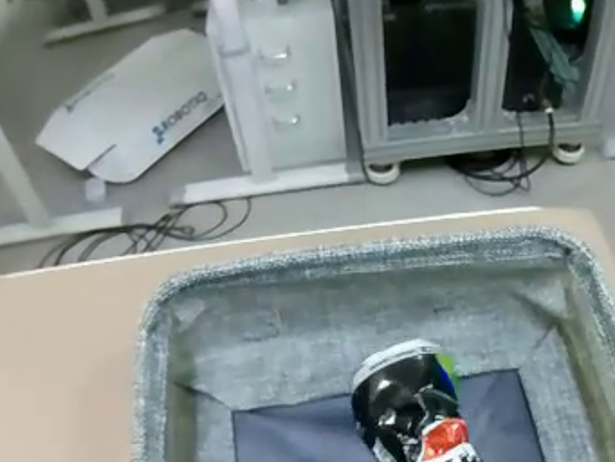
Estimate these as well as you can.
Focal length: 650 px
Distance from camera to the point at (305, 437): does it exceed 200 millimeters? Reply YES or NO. YES
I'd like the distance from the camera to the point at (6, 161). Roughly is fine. 145 centimeters
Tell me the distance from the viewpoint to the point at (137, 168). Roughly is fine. 175 centimeters
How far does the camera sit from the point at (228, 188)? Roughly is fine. 169 centimeters
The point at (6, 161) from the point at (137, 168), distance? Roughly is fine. 40 centimeters
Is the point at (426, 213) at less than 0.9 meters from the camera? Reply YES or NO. NO
